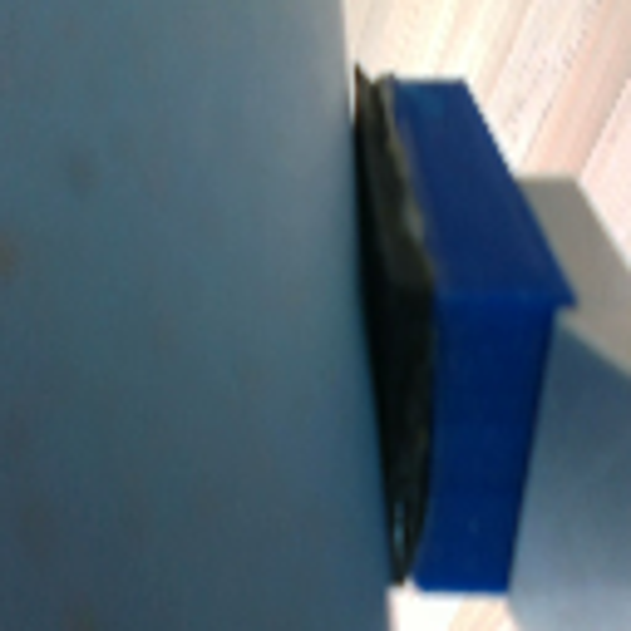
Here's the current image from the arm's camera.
depth of the point at (549, 32)
A. 16.6 cm
B. 33.3 cm
B
